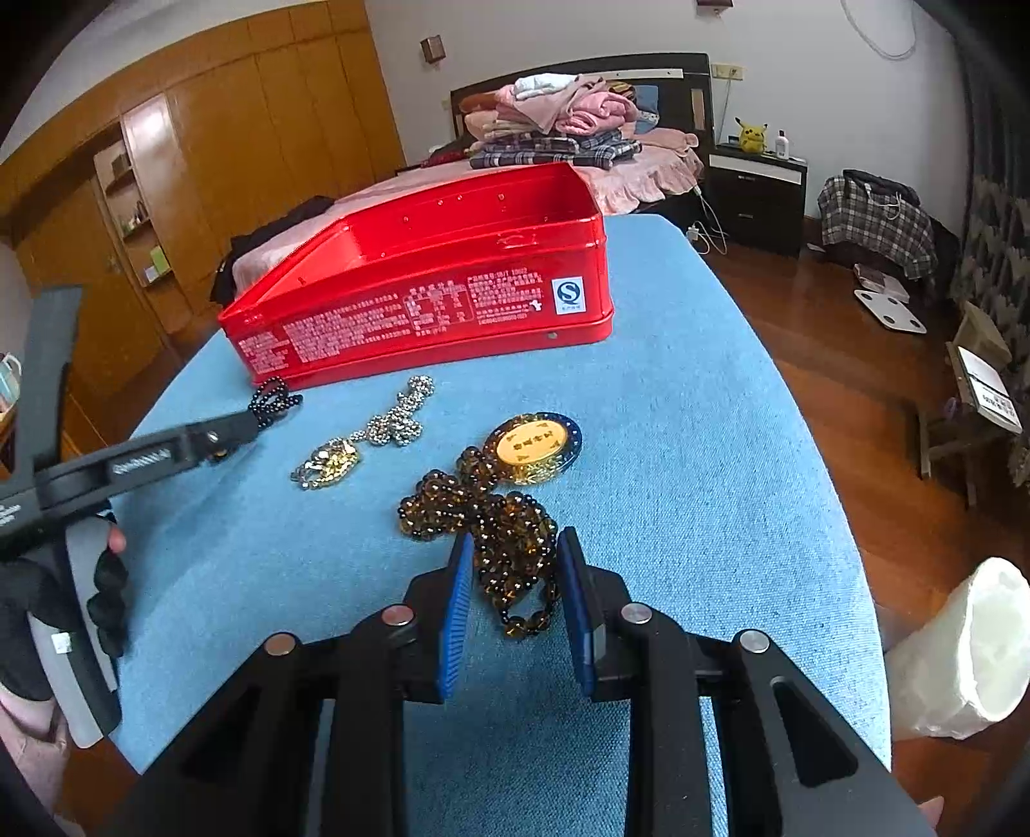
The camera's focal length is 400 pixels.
Give me the width of the gold medallion at x=534, y=445, please. -> 3.6 centimetres
Judging from the image, how far is the gold medallion at x=534, y=445 from the red tray at x=481, y=266? -> 8.9 centimetres
What distance is the gold medallion at x=534, y=445 from the camera at? -> 15.0 centimetres
Range to the red tray? -> 17.2 centimetres
